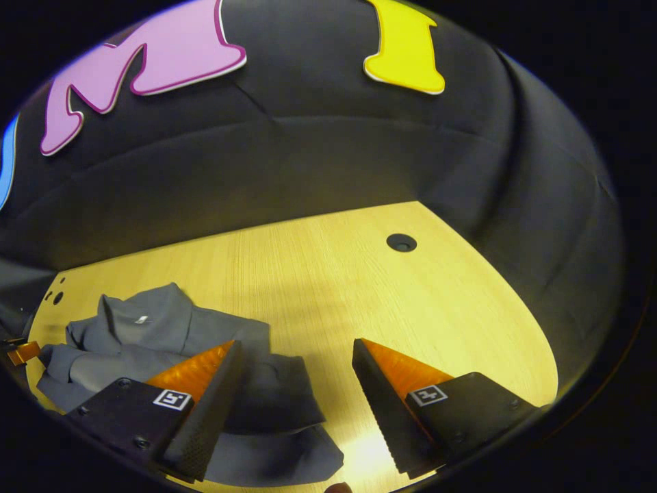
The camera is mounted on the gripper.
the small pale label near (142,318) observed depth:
228 millimeters
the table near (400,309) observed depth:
270 millimeters
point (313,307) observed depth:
277 millimeters
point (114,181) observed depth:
208 millimeters
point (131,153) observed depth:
192 millimeters
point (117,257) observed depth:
347 millimeters
